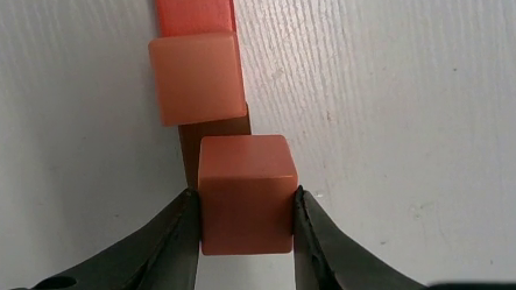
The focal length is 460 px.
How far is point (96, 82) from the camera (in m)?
0.205
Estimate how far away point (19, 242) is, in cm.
22.0
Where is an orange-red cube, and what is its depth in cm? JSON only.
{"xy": [247, 171], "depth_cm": 13.9}
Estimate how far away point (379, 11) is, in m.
0.214
